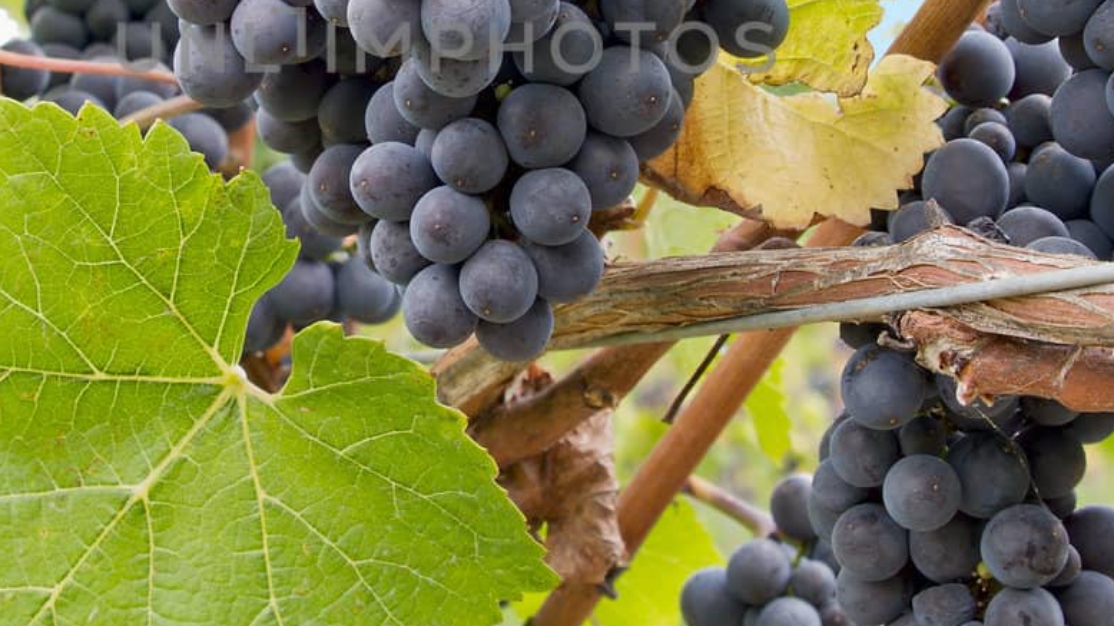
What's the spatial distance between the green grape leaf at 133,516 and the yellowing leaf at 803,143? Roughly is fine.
13 cm.

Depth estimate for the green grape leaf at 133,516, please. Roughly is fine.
41 cm.

